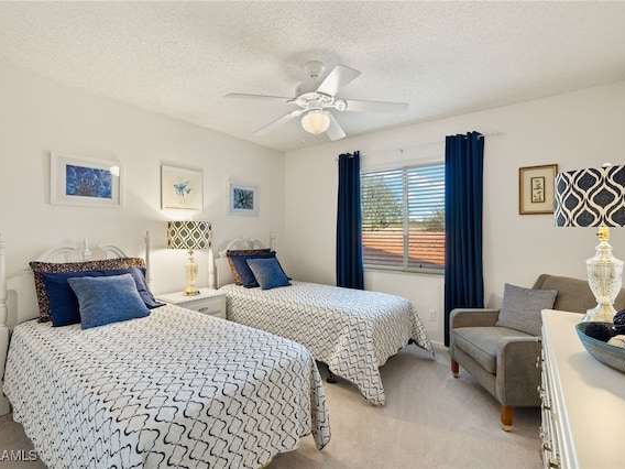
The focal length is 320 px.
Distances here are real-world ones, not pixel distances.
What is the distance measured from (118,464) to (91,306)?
1.40 m

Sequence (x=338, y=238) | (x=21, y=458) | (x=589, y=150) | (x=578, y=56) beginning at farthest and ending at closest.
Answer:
(x=338, y=238) → (x=589, y=150) → (x=578, y=56) → (x=21, y=458)

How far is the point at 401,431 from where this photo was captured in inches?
83.8

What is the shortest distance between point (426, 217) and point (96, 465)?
342 centimetres

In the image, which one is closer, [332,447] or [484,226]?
[332,447]

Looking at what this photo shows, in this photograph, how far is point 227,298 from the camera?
3.47 meters

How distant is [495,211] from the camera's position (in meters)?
3.19

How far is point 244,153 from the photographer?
425 centimetres

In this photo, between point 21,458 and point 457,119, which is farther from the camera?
point 457,119

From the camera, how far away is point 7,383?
7.27 feet

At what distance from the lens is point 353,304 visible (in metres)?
2.89

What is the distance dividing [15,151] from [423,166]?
3.72 metres

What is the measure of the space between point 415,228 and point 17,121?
3.77 m

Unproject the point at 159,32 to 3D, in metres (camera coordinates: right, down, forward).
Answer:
(-0.94, -1.23, 1.95)

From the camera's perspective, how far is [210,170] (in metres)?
3.83

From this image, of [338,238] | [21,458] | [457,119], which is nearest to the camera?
[21,458]

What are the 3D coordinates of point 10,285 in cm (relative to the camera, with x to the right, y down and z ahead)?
(-221, 37, 234)

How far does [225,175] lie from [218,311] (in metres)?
1.68

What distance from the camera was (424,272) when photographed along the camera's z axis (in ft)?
12.0

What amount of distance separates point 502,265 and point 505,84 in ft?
5.47

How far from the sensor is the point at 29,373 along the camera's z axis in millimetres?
1895

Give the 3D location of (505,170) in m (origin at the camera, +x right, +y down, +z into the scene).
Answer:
(1.90, -0.63, 3.14)

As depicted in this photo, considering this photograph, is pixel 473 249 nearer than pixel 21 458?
No
